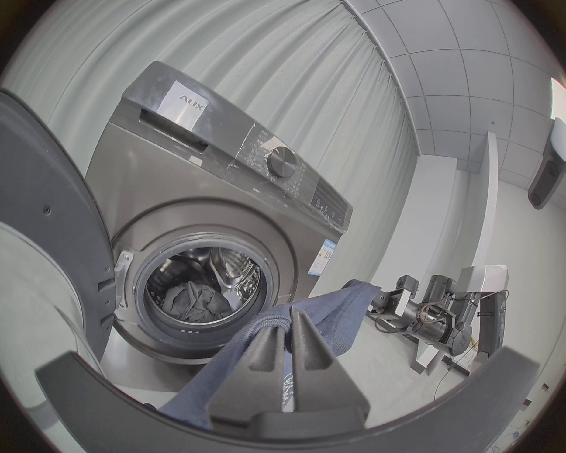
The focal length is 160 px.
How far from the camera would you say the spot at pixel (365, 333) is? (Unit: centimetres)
146.0 centimetres.
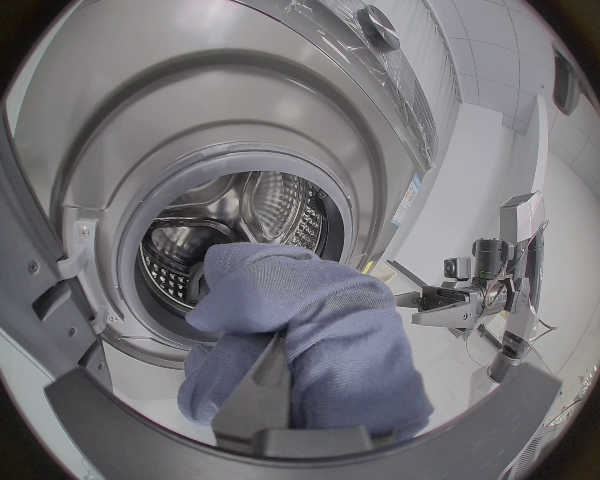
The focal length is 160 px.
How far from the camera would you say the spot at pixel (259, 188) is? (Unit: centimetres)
43.6 centimetres.
